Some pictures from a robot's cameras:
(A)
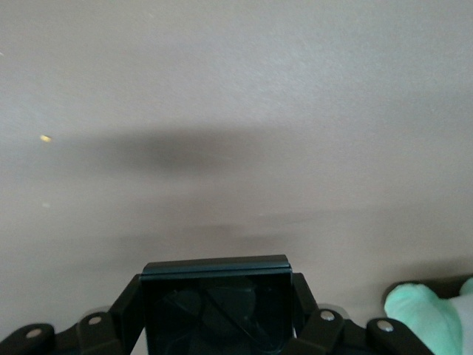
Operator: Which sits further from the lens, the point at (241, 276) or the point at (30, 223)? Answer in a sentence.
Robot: The point at (30, 223) is more distant.
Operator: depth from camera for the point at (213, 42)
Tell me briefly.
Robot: Somewhere near 0.191 m.
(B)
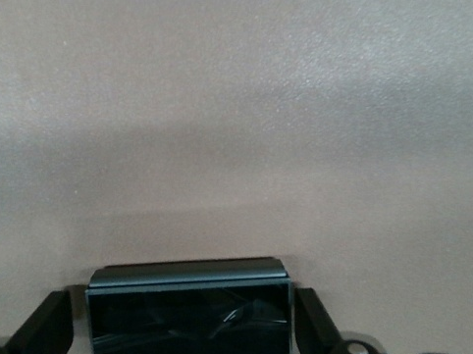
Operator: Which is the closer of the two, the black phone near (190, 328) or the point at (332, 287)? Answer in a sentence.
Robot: The black phone near (190, 328) is in front.
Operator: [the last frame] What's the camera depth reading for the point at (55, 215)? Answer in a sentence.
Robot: I'd estimate 0.139 m.
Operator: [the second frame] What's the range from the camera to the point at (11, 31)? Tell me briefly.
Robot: Close to 0.127 m.
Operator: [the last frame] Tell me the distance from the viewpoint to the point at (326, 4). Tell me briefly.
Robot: Approximately 0.136 m.
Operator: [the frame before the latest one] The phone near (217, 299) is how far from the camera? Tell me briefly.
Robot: 0.138 m, roughly.
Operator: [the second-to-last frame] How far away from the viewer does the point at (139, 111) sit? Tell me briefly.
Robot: Close to 0.201 m.
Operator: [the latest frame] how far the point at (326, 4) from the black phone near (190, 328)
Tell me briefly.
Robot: Just about 0.123 m.
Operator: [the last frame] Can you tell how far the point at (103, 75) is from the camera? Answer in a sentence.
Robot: The camera is 0.133 m from the point at (103, 75).
